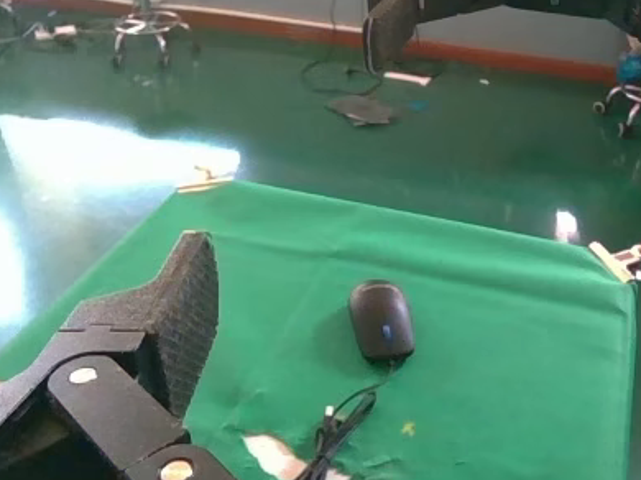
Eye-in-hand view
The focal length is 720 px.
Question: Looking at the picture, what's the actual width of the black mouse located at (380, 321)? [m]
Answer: 0.055 m

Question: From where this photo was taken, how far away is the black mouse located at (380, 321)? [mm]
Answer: 676 mm

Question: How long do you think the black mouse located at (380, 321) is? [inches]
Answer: 3.3 in

